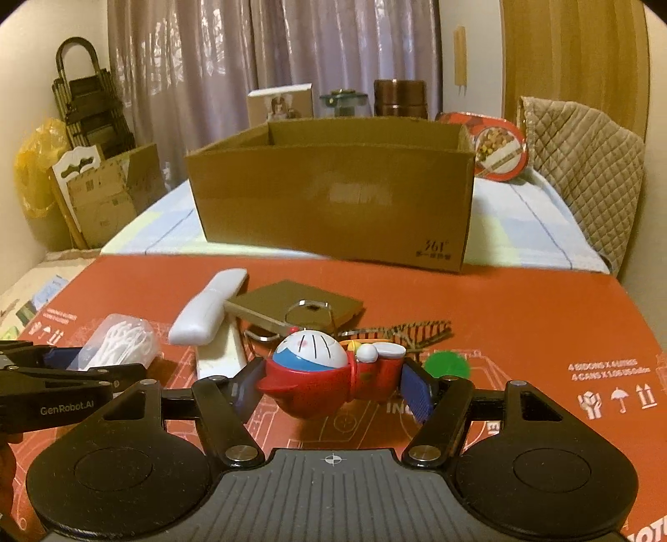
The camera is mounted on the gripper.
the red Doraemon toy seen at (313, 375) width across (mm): 32
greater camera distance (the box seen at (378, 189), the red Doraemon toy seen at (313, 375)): box
